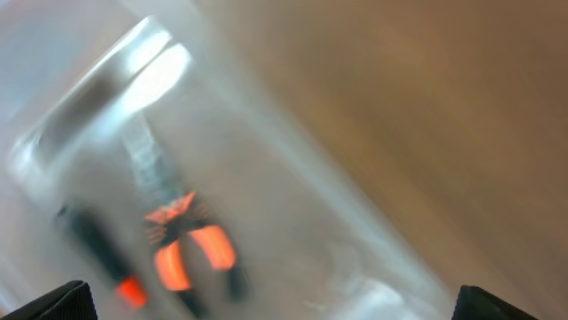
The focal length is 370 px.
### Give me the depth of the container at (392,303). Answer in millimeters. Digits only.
321

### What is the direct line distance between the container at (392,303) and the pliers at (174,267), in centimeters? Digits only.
19.1

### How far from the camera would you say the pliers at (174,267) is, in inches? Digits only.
12.5

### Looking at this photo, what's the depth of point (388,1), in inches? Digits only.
14.0

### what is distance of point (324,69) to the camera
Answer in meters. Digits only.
0.344

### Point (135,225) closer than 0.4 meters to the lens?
Yes

